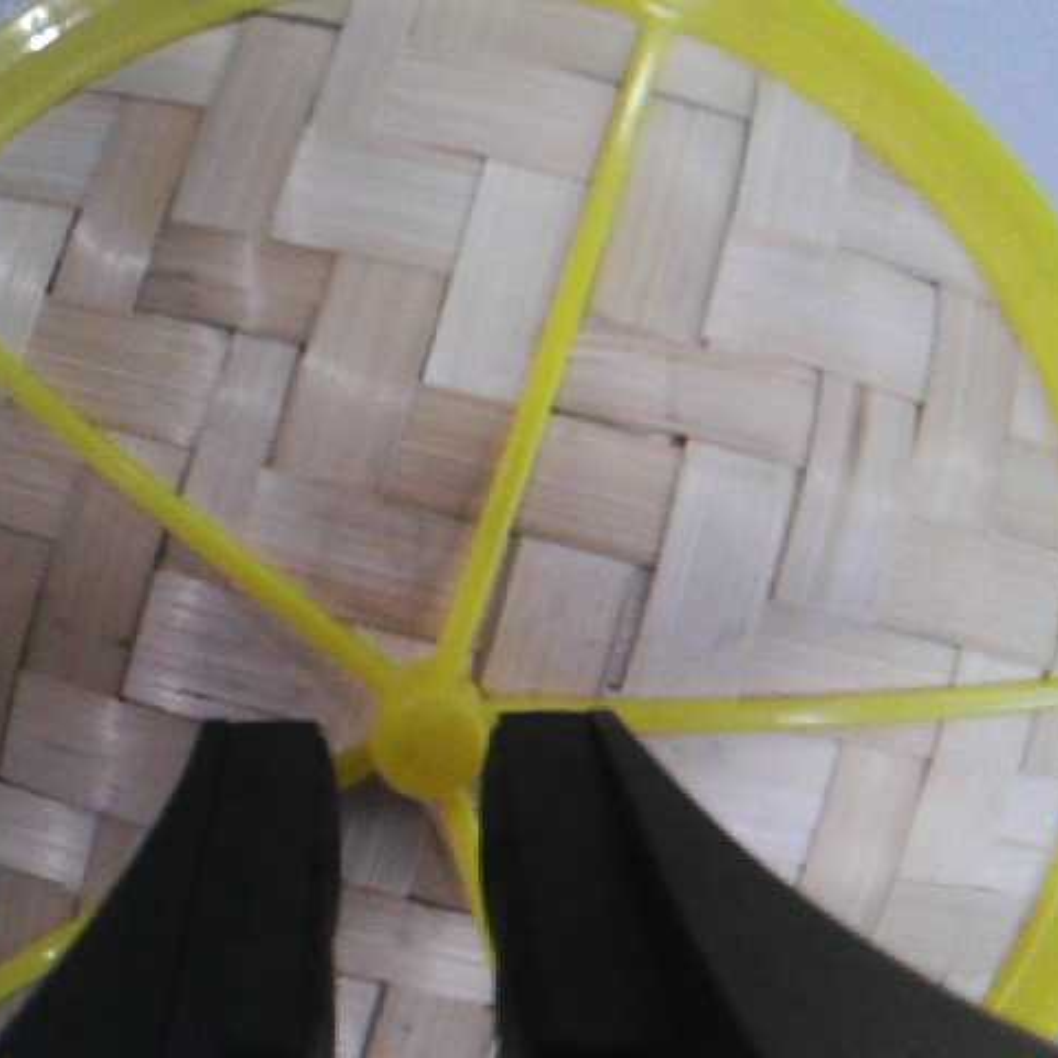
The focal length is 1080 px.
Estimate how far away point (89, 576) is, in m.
0.14
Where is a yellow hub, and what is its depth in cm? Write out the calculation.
Position in the image: (433, 728)
Opposite edges: (412, 797), (446, 683)
Span in pixels = sqrt((446 - 412)^2 + (797 - 683)^2) = 119 px
True span ≈ 1.5 cm
Distance from the camera = focal length * true span / span in pixels = 1080 * 1.5 / 119 = 13.6 cm
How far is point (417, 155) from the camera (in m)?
0.15
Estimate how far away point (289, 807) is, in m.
0.10
